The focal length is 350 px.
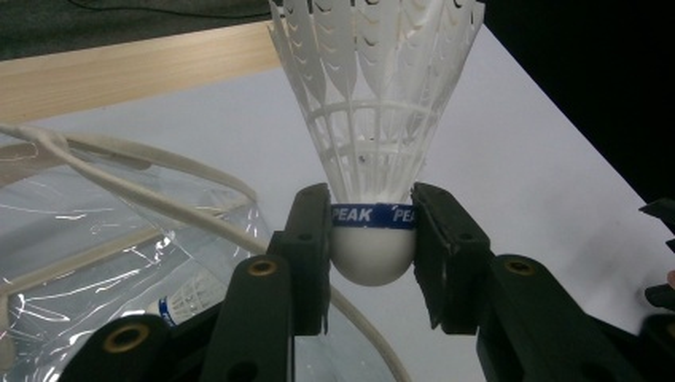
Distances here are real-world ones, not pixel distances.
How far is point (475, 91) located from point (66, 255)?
0.53 metres

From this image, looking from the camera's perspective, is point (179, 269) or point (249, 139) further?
point (249, 139)

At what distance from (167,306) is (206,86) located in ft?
0.79

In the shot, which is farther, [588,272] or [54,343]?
[588,272]

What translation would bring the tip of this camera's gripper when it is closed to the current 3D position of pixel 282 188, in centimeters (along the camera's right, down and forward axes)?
(-6.7, -1.0, 24.8)

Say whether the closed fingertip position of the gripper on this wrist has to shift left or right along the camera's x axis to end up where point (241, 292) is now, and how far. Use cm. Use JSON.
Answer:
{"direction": "left", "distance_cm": 2.7}

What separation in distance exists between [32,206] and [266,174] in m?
0.20

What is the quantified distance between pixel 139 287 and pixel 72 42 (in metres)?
1.18

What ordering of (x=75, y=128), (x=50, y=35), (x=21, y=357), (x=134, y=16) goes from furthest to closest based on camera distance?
(x=134, y=16), (x=50, y=35), (x=75, y=128), (x=21, y=357)

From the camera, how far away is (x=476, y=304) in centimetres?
7.6

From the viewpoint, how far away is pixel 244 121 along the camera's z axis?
0.38 m

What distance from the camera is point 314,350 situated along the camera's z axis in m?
0.30

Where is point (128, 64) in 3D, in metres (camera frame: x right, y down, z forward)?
(-0.240, -0.145, 0.392)

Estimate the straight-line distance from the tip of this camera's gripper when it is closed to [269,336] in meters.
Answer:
0.07

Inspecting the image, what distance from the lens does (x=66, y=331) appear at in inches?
10.12

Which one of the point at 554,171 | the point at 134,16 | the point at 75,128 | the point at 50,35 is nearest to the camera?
the point at 75,128

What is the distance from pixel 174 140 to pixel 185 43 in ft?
0.51

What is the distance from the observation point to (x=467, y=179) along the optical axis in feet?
1.44

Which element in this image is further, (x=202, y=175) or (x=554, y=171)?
(x=554, y=171)

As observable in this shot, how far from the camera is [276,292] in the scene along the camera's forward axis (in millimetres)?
62

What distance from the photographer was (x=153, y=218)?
0.997 feet

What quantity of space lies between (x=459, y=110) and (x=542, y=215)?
17.9 centimetres

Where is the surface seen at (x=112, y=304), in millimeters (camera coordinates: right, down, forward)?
(-180, 91, 273)

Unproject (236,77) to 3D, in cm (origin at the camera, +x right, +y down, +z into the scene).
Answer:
(-11.9, -13.4, 40.4)

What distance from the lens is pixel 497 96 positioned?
1.738ft

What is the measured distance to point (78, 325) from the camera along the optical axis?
26.2 centimetres

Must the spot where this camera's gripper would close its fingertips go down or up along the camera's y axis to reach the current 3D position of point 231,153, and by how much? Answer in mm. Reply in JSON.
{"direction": "up", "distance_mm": 47}
